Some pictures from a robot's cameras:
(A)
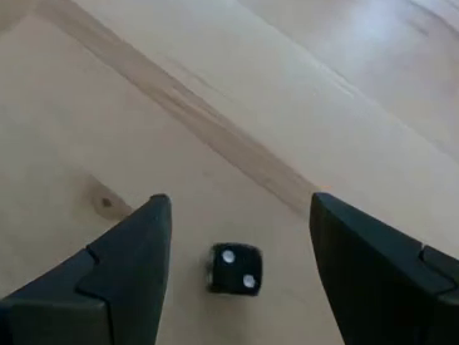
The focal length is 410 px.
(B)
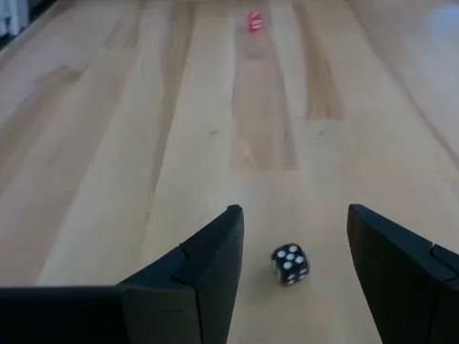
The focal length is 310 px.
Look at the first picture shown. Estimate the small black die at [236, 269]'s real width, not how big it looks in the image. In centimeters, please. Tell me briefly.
The small black die at [236, 269]: about 1.5 centimeters.
